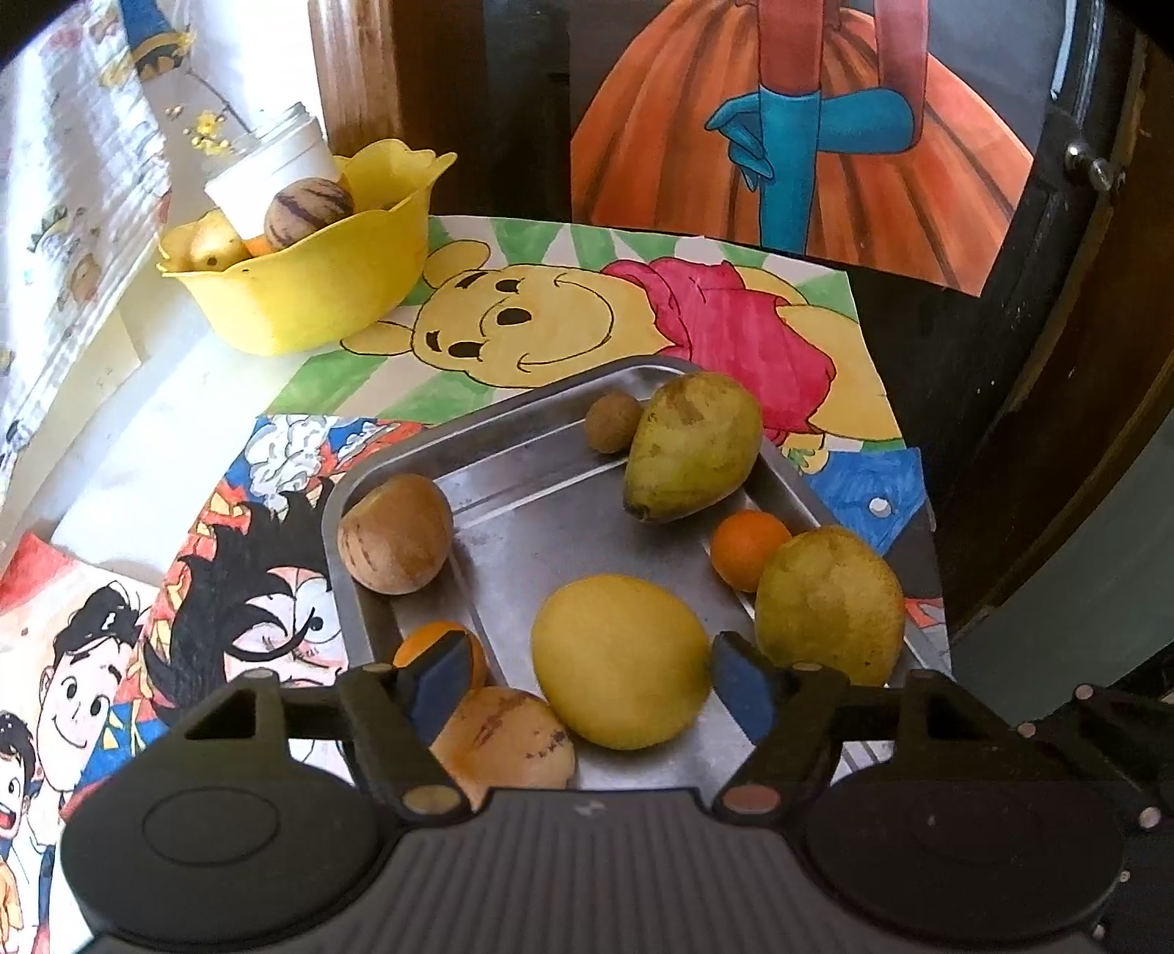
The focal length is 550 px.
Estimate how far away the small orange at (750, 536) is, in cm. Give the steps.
Physical size ≈ 3.2 cm
Endpoints: (722, 581), (767, 512)
Size in pixels = √((767 − 722)² + (581 − 512)²) = 82 px
Depth = focal length × physical size ÷ size in pixels = 550 × 3.2 ÷ 82 = 21.5 cm
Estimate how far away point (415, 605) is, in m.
0.213
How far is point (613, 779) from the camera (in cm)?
17.2
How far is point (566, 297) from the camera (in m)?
0.357
